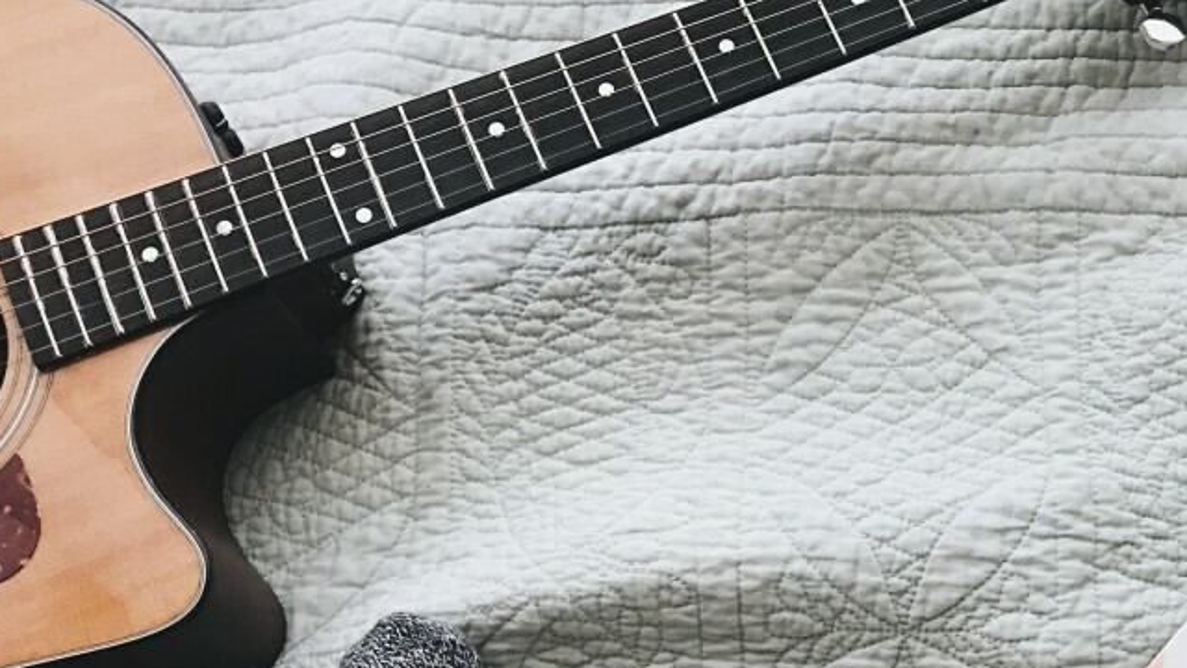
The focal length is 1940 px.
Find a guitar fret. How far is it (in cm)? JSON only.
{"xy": [36, 295], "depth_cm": 72.3}
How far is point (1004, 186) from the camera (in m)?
0.81
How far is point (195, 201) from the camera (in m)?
0.73
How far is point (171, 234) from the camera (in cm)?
72.8
